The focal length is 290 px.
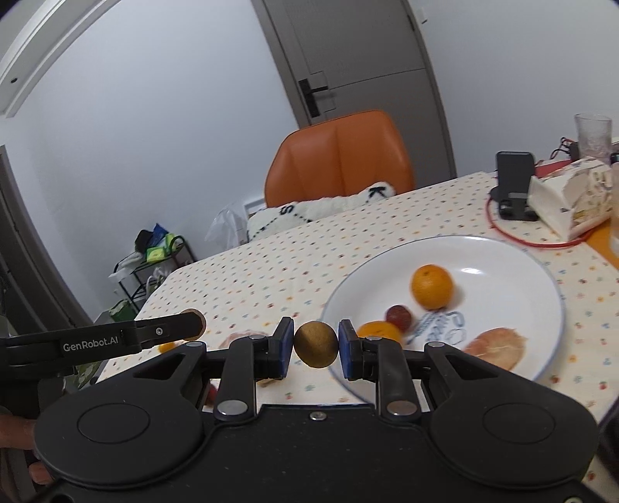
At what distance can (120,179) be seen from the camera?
66.48 inches

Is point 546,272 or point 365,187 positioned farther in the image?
point 365,187

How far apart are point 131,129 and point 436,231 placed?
2.02 meters

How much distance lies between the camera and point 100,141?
5.052 ft

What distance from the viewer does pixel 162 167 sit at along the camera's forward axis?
5.498 feet

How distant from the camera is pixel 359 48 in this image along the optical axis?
1.36 meters

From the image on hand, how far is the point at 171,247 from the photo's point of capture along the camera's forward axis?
1.75 meters

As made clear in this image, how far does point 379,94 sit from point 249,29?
2.898 feet

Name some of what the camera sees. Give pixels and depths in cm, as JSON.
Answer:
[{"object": "small red fruit", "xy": [399, 316], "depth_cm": 24.0}, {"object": "white plate", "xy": [503, 263], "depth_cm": 24.0}]

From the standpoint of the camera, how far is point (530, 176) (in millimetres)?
329

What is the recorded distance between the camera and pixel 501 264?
0.24 m

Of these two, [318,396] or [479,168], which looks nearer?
[318,396]

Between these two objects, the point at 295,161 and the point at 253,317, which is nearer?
the point at 253,317

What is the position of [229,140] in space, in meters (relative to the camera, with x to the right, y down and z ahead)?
(-0.545, -0.712, 1.627)

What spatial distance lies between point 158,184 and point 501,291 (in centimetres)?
203.7

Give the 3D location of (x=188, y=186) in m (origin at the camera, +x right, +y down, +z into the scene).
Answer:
(-0.863, -0.462, 1.749)

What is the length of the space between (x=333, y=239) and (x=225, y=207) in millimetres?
1534

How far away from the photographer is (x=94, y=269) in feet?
6.68
